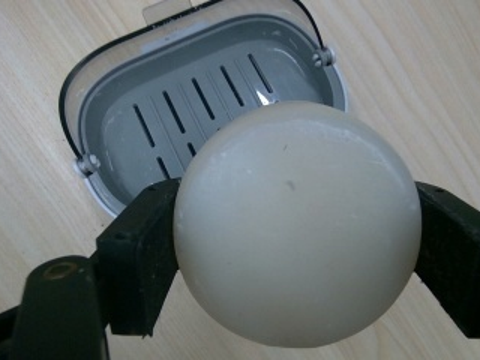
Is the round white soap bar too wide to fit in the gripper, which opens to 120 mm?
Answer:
no
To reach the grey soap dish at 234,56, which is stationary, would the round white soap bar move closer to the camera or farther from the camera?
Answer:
farther
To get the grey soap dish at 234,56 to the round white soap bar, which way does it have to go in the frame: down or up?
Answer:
down
